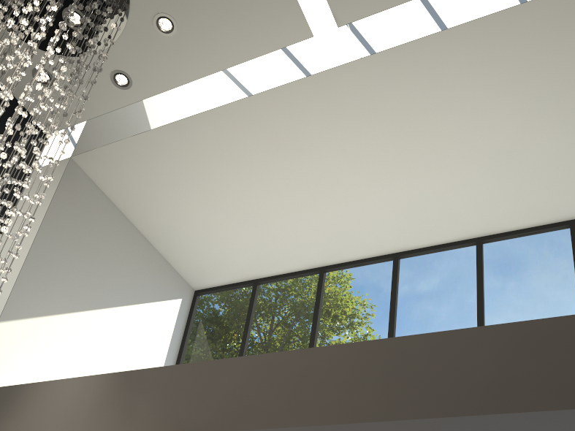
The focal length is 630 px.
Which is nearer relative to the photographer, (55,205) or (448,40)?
(448,40)

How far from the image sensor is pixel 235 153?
619cm

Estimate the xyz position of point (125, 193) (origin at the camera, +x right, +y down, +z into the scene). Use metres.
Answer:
(-1.71, -0.22, 6.81)

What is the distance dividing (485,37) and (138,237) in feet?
13.4

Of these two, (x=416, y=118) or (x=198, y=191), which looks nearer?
(x=416, y=118)

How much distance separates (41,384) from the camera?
441 cm

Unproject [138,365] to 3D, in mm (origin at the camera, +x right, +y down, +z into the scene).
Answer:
(-1620, 1603, 6643)

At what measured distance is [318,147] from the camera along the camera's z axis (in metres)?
6.00

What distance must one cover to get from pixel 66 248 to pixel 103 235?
580 mm

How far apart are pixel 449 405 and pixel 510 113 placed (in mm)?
3213

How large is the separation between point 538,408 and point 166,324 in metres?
5.21

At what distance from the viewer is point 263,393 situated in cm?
348

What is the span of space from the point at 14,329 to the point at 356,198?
340 cm

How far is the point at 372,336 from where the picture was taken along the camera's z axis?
20.7 ft

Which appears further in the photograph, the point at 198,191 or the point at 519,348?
the point at 198,191

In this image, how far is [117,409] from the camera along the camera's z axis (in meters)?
3.90

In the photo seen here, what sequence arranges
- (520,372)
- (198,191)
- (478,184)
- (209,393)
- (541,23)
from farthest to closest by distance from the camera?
(198,191), (478,184), (541,23), (209,393), (520,372)

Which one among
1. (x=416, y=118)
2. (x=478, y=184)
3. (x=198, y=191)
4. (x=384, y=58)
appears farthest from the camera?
(x=198, y=191)

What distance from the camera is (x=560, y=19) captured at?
191 inches

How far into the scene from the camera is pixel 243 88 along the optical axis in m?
5.65

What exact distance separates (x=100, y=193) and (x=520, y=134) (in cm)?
413

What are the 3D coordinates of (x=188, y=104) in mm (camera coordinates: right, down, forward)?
(-875, -942, 5857)

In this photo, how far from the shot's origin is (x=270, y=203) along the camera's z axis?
260 inches
